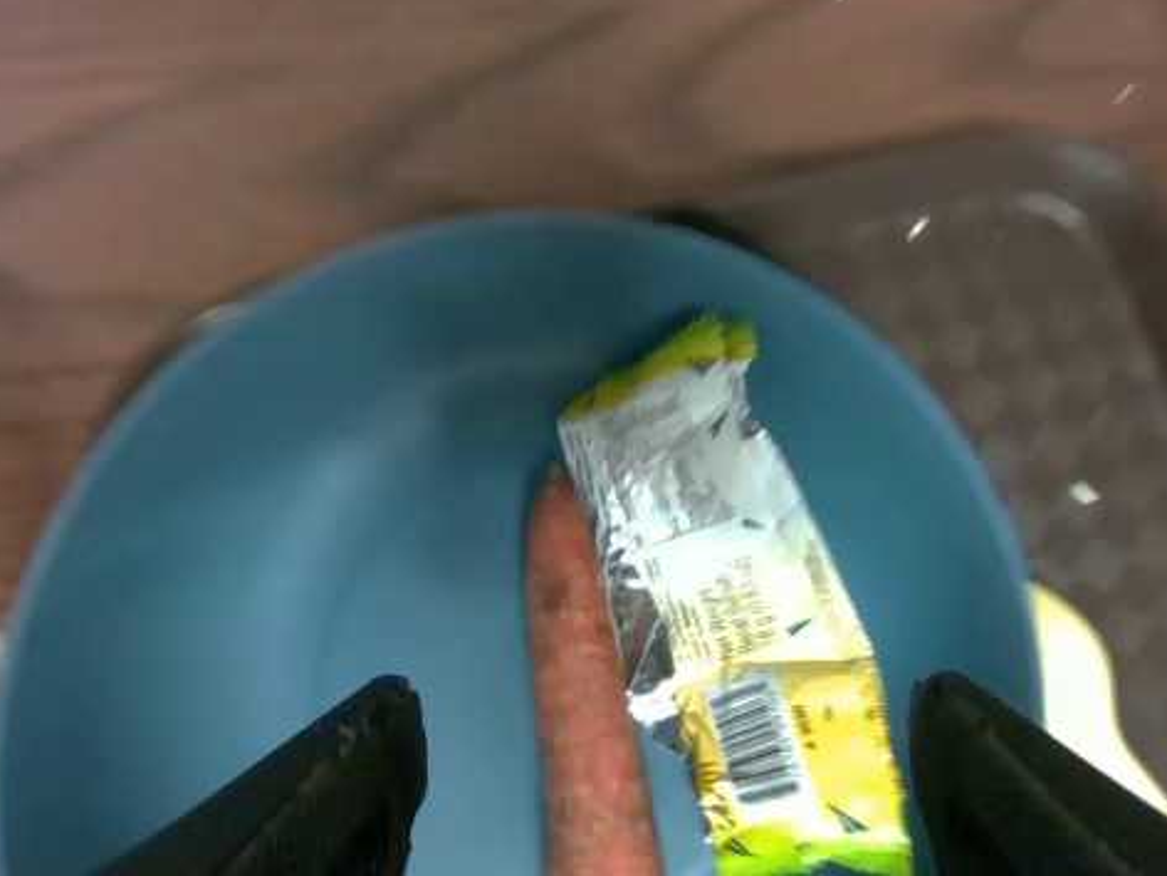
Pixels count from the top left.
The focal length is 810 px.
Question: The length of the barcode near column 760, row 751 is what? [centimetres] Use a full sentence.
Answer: A ruler laid along the barcode near column 760, row 751 would read about 2.6 cm.

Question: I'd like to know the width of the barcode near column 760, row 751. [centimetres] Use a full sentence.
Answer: Side to side, the width of the barcode near column 760, row 751 is about 1.6 cm.

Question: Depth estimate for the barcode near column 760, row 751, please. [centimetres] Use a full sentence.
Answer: The estimated depth of the barcode near column 760, row 751 from the camera is 17.5 cm.

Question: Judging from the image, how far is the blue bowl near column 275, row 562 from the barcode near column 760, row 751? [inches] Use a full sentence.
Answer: In the real scene, the blue bowl near column 275, row 562 and the barcode near column 760, row 751 are separated by 4.8 in, point to point.

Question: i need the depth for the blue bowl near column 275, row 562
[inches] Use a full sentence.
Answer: The blue bowl near column 275, row 562 appears at a camera distance of 7.5 in.

